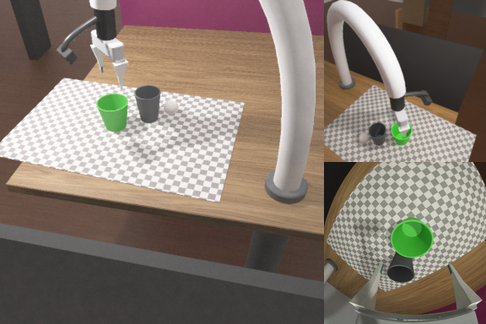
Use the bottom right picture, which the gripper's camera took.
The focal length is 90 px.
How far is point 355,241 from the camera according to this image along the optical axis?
27.6 cm

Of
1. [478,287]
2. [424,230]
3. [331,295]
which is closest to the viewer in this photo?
[424,230]

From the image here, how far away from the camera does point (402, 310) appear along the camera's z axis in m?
0.604

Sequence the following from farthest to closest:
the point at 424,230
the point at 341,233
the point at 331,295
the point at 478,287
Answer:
the point at 331,295
the point at 478,287
the point at 341,233
the point at 424,230

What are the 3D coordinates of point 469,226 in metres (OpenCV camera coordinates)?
(0.201, -0.052, 0.221)

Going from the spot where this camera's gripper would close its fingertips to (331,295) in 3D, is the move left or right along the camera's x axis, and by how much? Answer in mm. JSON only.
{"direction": "left", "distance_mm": 669}

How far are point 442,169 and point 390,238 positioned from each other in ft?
0.807

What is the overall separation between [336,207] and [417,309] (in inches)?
32.23

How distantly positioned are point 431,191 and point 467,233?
0.564ft

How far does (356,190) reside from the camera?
0.632 feet

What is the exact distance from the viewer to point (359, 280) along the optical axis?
0.400m

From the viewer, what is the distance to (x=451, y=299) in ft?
1.558

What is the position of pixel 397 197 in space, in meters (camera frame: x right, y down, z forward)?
(-0.019, -0.115, 0.202)

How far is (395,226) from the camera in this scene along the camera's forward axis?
0.242 m

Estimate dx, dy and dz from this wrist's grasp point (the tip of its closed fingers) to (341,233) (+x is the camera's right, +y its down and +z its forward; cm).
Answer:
(-25.2, -6.9, 13.7)

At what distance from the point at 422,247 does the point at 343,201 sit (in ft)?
0.903

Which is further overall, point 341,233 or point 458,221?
point 341,233

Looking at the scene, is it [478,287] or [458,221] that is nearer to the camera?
[458,221]

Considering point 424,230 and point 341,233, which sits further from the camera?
point 341,233

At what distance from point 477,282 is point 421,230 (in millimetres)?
503

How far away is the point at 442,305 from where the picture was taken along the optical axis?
531 millimetres

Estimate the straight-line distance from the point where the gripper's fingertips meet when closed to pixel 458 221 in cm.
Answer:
19.1

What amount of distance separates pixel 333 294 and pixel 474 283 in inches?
42.84

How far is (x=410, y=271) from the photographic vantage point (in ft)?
0.799

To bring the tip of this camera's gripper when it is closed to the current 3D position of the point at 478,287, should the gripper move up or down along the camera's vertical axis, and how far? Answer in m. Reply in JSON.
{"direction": "down", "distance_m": 0.285}

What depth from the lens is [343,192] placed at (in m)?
0.193

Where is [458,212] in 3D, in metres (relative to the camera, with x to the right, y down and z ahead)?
(0.150, -0.087, 0.204)
